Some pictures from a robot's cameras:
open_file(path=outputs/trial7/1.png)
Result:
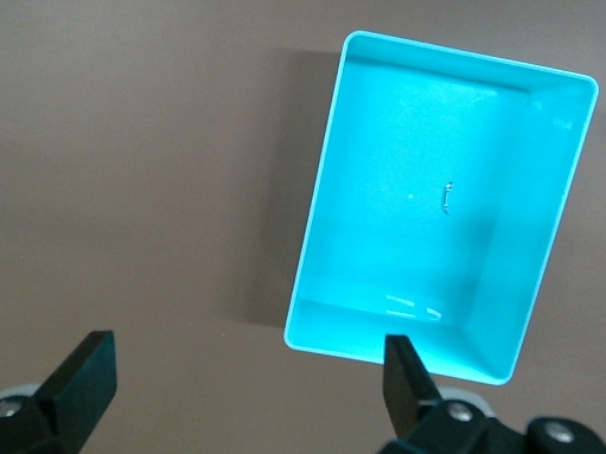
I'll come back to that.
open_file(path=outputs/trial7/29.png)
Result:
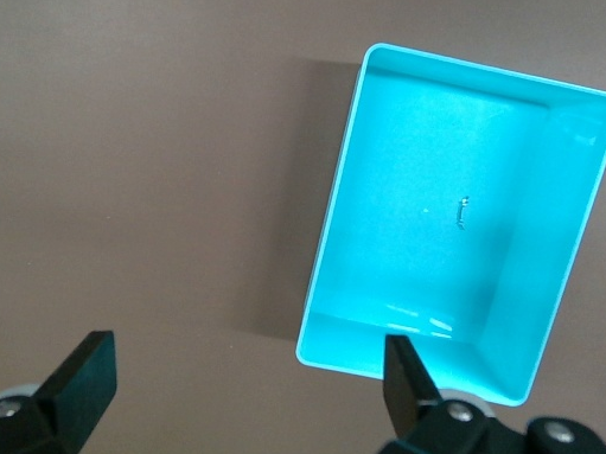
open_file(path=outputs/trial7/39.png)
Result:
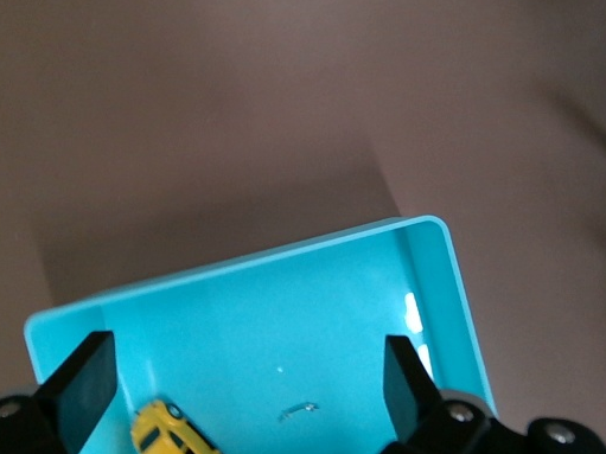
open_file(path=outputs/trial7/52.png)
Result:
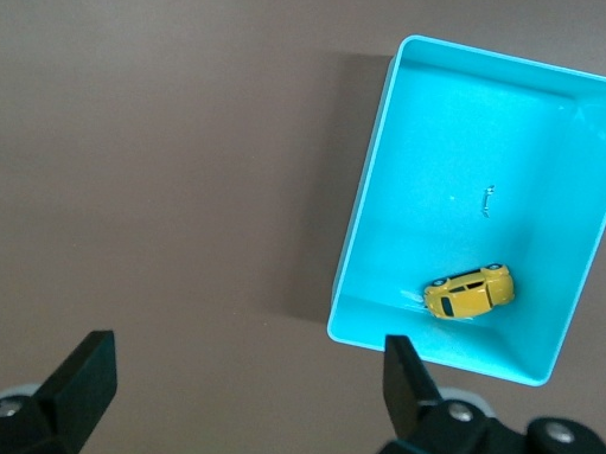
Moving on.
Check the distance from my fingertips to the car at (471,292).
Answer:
17.6 inches
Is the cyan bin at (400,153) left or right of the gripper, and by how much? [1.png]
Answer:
5.9 inches right
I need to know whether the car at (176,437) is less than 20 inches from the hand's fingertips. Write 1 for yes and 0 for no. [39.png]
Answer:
1
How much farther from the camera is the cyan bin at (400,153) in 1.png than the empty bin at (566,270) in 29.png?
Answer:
3.6 inches
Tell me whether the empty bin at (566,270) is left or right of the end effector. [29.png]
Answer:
Right
